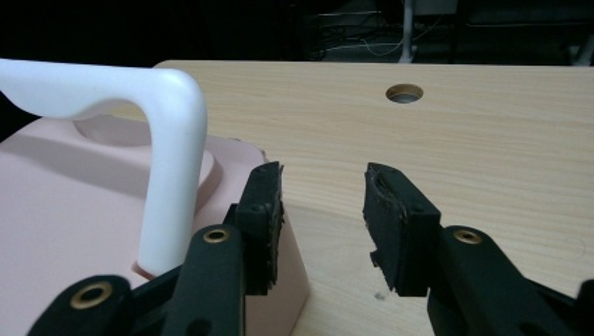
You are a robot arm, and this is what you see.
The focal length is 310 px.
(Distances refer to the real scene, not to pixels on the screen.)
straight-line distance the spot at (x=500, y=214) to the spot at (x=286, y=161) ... 22.3 cm
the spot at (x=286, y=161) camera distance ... 36.9 cm
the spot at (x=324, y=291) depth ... 24.7 cm
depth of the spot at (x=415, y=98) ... 41.9 cm
